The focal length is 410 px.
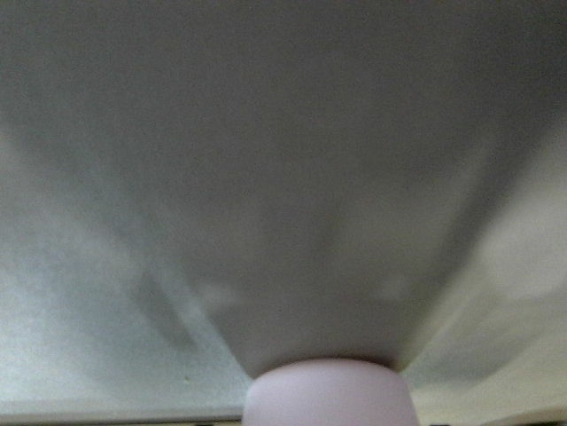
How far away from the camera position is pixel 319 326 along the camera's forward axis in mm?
117

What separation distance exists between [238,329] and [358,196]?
6.5cm

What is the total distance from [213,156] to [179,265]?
0.115 feet

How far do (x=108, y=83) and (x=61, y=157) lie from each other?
17 millimetres

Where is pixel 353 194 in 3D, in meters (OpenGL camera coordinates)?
(0.012, 0.003, -0.071)

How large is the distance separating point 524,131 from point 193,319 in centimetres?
8.9

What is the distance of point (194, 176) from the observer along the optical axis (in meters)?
0.066

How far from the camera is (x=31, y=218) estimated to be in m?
0.074

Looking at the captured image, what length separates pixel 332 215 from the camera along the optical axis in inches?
2.97

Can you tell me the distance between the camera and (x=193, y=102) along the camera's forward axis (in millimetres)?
55

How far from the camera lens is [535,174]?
0.068 meters

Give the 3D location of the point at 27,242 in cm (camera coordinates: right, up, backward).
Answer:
(-5.1, -0.6, -8.0)

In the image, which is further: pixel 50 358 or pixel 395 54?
pixel 50 358

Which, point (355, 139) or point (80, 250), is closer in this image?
point (355, 139)

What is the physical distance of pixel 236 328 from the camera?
0.117 metres

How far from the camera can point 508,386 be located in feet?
0.576

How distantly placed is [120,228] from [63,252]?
16 millimetres

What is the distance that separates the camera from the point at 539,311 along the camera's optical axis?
112 mm

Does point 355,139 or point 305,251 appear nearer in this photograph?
point 355,139

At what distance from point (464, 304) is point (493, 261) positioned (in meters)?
0.022

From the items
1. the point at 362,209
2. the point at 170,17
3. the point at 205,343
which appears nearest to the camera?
the point at 170,17

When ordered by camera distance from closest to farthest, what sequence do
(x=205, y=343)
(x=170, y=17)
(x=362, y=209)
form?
(x=170, y=17)
(x=362, y=209)
(x=205, y=343)

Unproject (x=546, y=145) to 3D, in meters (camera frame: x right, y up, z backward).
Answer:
(0.040, 0.010, -0.063)
